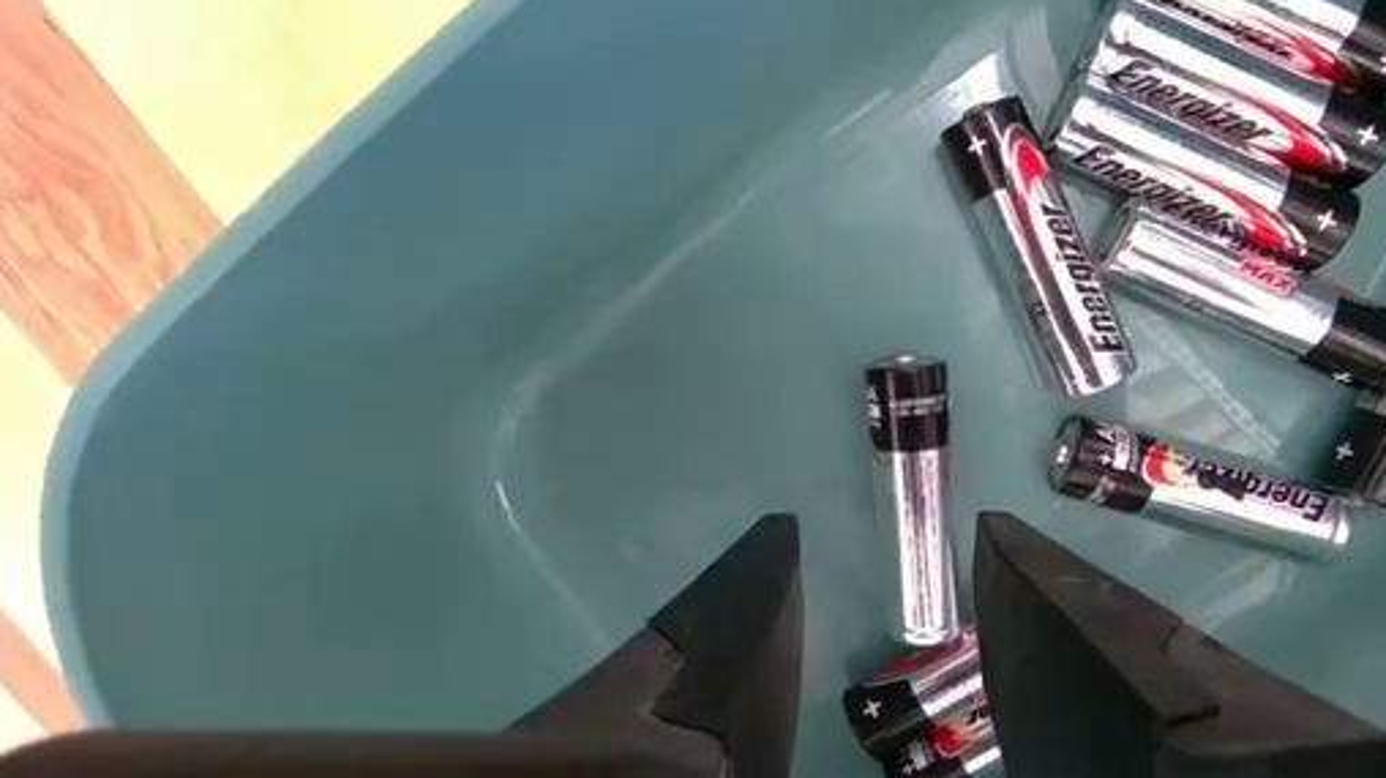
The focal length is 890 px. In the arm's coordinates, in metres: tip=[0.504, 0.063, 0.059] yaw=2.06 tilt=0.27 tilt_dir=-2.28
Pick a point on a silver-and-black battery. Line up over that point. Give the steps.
Silver-and-black battery: at (904, 380)
Where the gripper would land: (879, 481)
Gap right in the image ~ 0.005 m
Gap up in the image ~ 0.018 m
Image right, in the arm's axes = (cos(yaw), sin(yaw)) = (cos(2.06), sin(2.06)) = (-0.470, 0.883)
Image up, in the arm's axes = (-sin(yaw), cos(yaw)) = (-0.883, -0.470)
Move = gap right * image right + gap up * image up = 0.005 * (-0.470, 0.883) + 0.018 * (-0.883, -0.470) = (-0.018, -0.004) m
New position = tip + move = (0.504, 0.063) + (-0.018, -0.004) = (0.486, 0.059) m
Distance to move = sqrt((-0.018)**2 + (-0.004)**2) = 0.018 m
Lined up before moving (within 0.02 m)? 0.018 < 0.02, so yes
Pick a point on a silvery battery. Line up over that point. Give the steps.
Silvery battery: at (1122, 470)
Where the gripper would land: (879, 481)
Gap right in the image ~ 0.041 m
Gap up in the image ~ 0.003 m
Image right, in the arm's axes = (cos(yaw), sin(yaw)) = (cos(2.06), sin(2.06)) = (-0.470, 0.883)
Image up, in the arm's axes = (-sin(yaw), cos(yaw)) = (-0.883, -0.470)
Move = gap right * image right + gap up * image up = 0.041 * (-0.470, 0.883) + 0.003 * (-0.883, -0.470) = (-0.022, 0.035) m
New position = tip + move = (0.504, 0.063) + (-0.022, 0.035) = (0.482, 0.098) m
Distance to move = sqrt((-0.022)**2 + 0.035**2) = 0.041 m
Lined up before moving (within 0.02 m)? 0.041 >= 0.02, so no
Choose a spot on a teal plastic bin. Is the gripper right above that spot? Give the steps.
Teal plastic bin: at (487, 383)
Where the gripper would land: (879, 481)
Gap right in the image ~ -0.069 m
Gap up in the image ~ 0.017 m
Image right, in the arm's axes = (cos(yaw), sin(yaw)) = (cos(2.06), sin(2.06)) = (-0.470, 0.883)
Image up, in the arm's axes = (-sin(yaw), cos(yaw)) = (-0.883, -0.470)
Move = gap right * image right + gap up * image up = -0.069 * (-0.470, 0.883) + 0.017 * (-0.883, -0.470) = (0.017, -0.069) m
New position = tip + move = (0.504, 0.063) + (0.017, -0.069) = (0.521, -0.006) m
Distance to move = sqrt(0.017**2 + (-0.069)**2) = 0.071 m
Lined up (within 0.02 m)? 0.071 >= 0.02, so no
